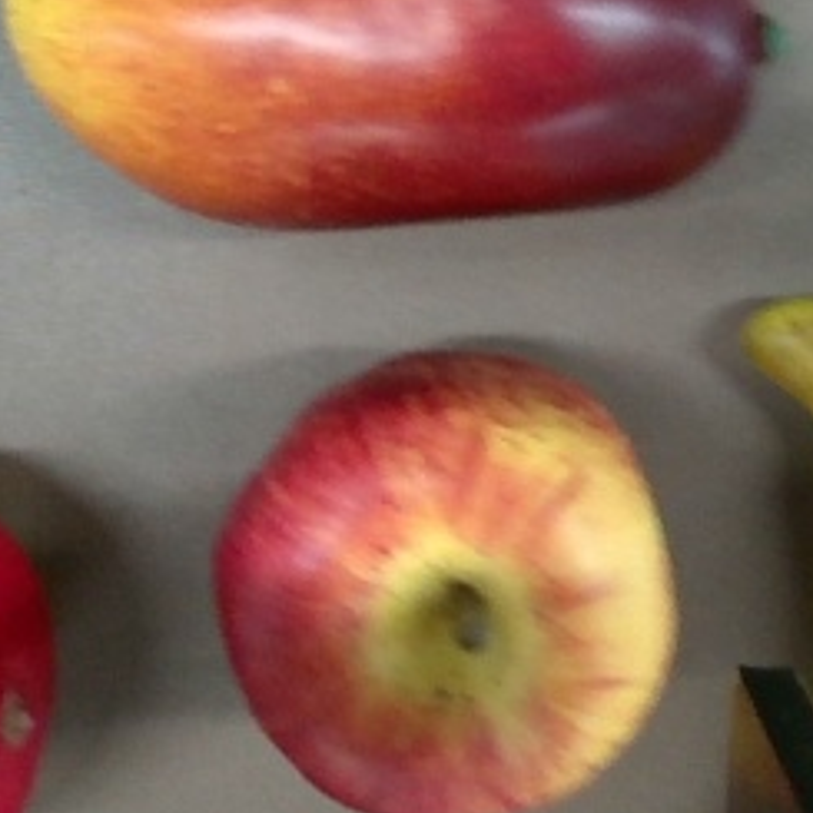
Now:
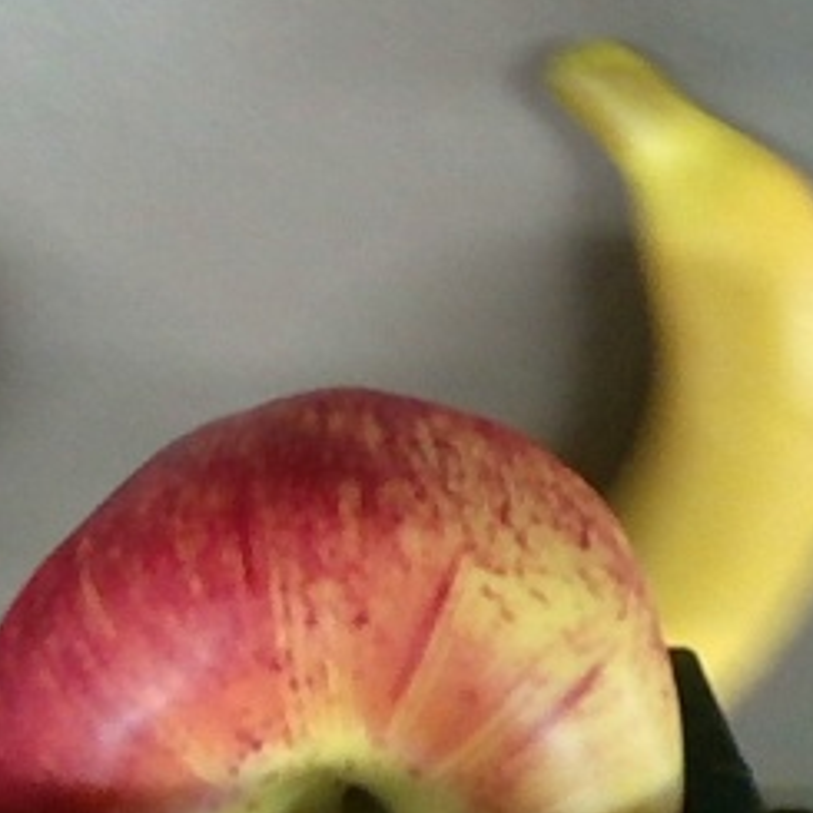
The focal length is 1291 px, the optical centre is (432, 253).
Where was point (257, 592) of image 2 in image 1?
moved
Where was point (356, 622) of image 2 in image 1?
moved
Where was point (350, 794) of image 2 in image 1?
moved
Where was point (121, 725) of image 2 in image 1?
moved
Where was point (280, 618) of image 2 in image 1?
moved
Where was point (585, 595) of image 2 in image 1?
moved
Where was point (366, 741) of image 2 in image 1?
moved
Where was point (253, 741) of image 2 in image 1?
moved
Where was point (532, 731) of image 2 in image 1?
moved
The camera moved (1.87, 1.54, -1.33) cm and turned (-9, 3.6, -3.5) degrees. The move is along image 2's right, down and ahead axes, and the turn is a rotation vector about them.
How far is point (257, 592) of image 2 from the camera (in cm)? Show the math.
Match in image 1: it moved, so can't triangulate
Estimated depth ~ 11.1 cm
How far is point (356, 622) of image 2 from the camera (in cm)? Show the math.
Match in image 1: it moved, so can't triangulate
Estimated depth ~ 11.0 cm
